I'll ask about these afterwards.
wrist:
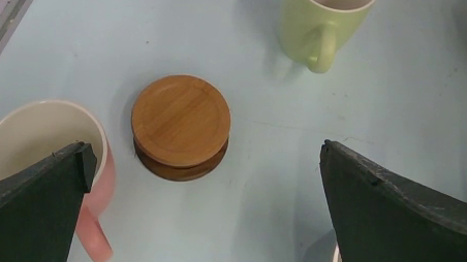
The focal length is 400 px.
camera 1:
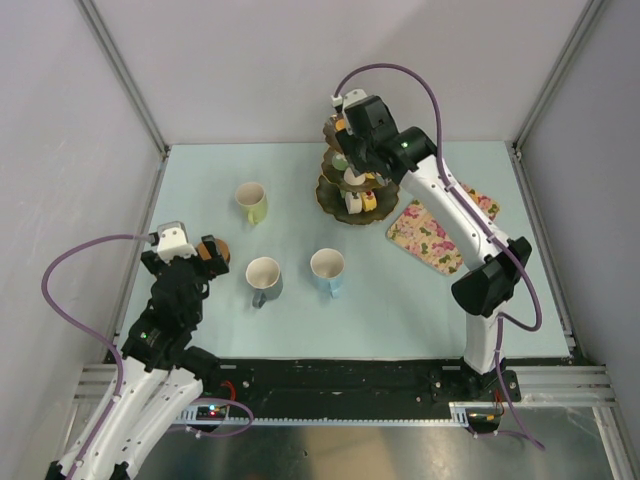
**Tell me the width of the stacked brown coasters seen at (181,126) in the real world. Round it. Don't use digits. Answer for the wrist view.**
nine centimetres

